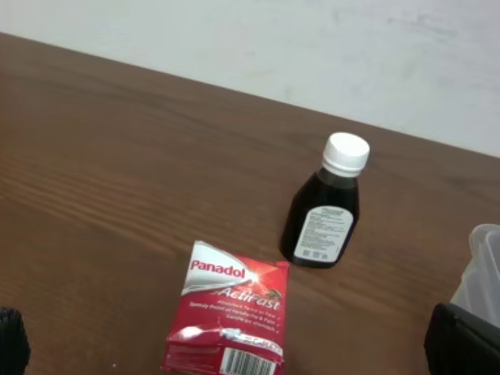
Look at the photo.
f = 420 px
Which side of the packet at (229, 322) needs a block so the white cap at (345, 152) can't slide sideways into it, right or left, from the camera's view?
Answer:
right
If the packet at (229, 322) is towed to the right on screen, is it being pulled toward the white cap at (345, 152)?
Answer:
yes
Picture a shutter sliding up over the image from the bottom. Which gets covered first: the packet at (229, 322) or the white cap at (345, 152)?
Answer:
the packet
